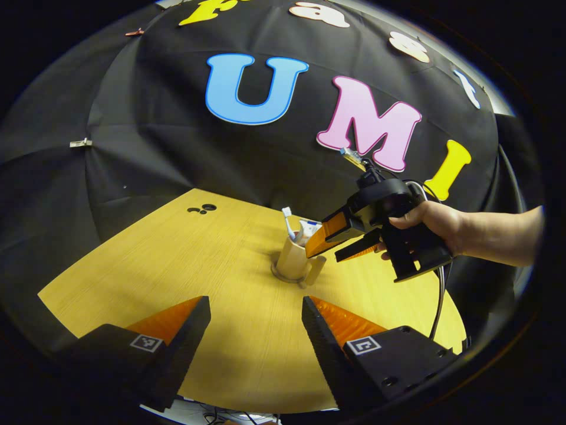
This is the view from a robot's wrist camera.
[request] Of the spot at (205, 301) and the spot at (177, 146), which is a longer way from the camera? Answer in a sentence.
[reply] Depth comparison of the spot at (205, 301) and the spot at (177, 146): the farther is the spot at (177, 146).
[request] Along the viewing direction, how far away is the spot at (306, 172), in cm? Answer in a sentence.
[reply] The spot at (306, 172) has a depth from the camera of 67.0 centimetres.
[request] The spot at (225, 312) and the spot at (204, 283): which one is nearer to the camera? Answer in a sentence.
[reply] When the spot at (225, 312) and the spot at (204, 283) are compared by distance to the camera, the closer is the spot at (225, 312).
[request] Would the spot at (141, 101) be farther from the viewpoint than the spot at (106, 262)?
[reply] yes
